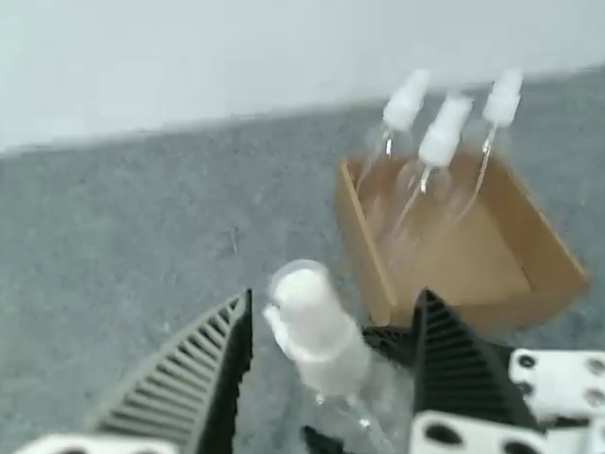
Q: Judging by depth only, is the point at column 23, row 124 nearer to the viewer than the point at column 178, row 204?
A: nope
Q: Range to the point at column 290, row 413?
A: ~274 mm
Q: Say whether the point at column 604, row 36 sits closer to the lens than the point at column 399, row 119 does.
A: nope
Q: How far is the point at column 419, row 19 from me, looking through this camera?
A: ~451 mm
